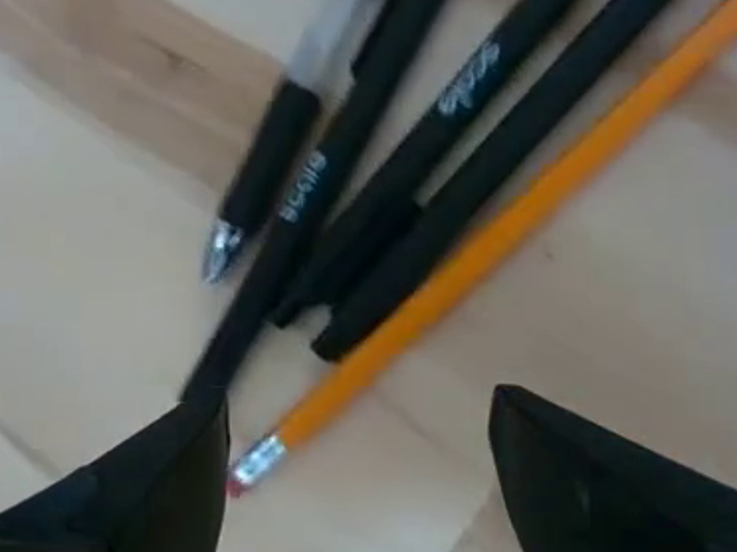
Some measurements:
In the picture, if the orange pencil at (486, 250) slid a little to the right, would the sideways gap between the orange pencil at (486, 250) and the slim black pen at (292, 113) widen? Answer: yes
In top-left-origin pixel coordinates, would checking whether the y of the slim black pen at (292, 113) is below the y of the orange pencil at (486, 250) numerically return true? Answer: yes
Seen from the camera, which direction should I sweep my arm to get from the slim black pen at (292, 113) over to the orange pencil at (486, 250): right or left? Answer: right
